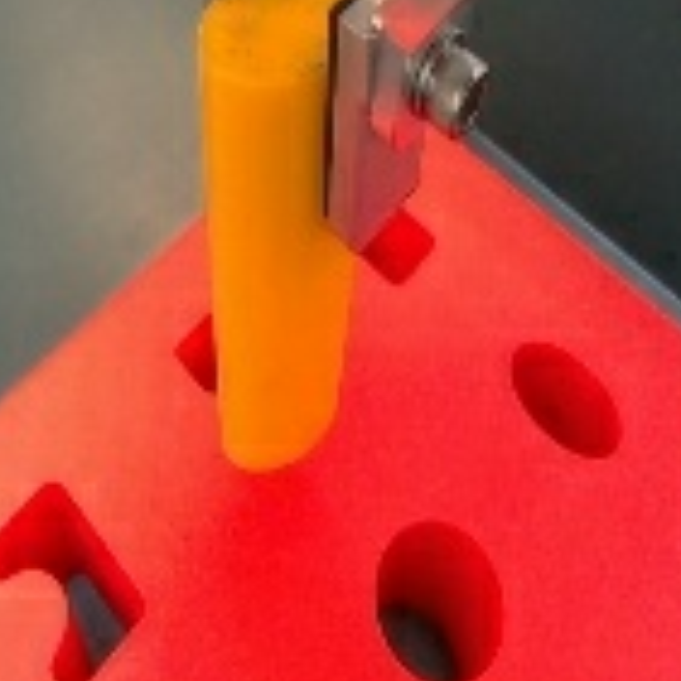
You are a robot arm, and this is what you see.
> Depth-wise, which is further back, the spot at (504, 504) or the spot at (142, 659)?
The spot at (504, 504) is more distant.
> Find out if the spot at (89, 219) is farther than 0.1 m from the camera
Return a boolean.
True
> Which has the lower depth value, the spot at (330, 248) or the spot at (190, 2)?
The closer one is the spot at (330, 248).
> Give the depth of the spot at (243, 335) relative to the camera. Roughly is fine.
Its depth is about 0.16 m.
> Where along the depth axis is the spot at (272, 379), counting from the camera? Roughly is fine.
It's about 0.17 m away.
